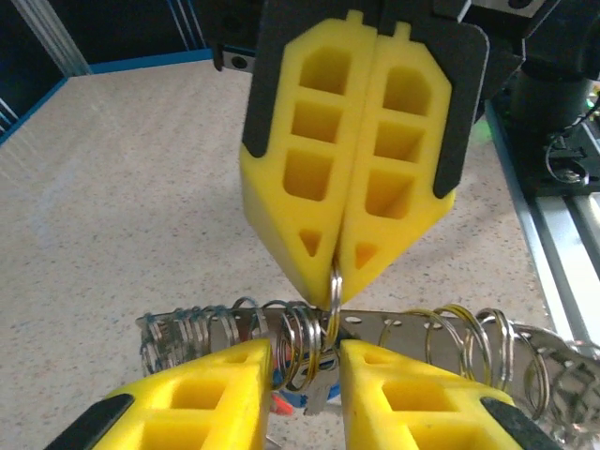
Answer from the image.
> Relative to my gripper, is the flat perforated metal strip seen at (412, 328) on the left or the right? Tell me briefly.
Right, I think.
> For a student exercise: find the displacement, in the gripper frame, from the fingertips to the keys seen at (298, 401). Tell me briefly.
0.2 cm to the left, 2.4 cm down and 0.5 cm forward in the hand's frame.
